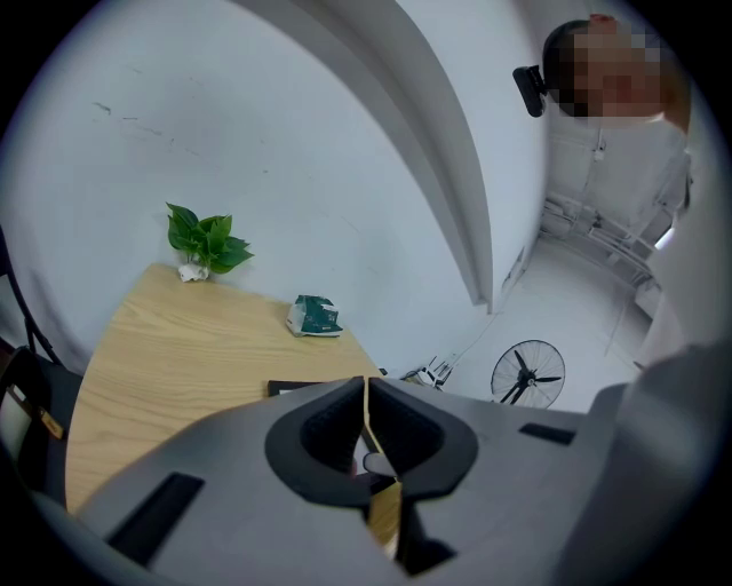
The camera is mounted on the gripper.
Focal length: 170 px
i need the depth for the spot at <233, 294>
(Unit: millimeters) It's roughly 387 mm from the lens.
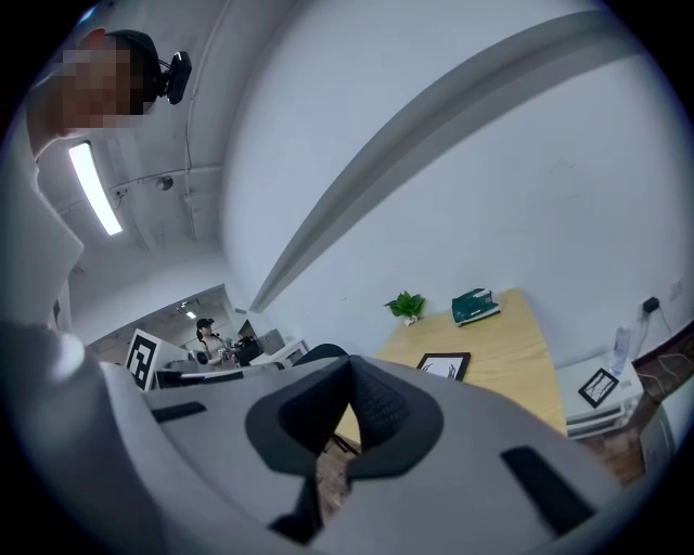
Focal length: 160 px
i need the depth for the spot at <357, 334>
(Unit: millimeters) It's roughly 1194 mm from the lens.
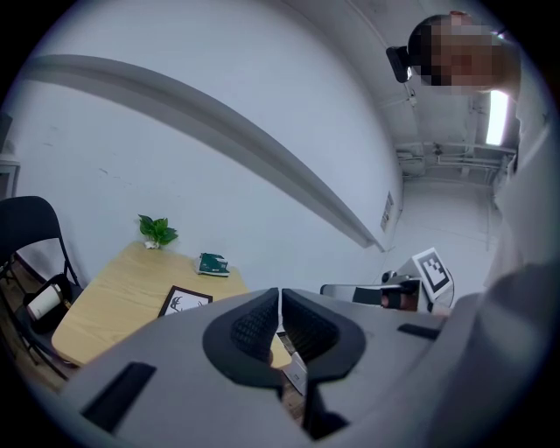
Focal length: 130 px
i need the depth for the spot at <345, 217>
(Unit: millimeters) It's roughly 1340 mm from the lens.
